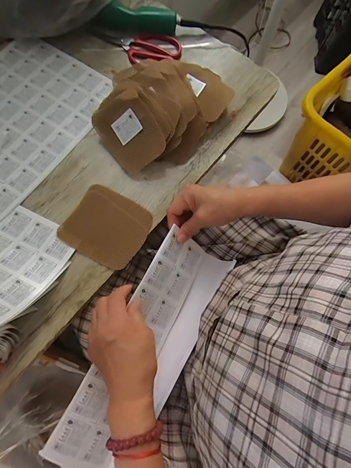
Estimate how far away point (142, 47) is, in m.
0.540
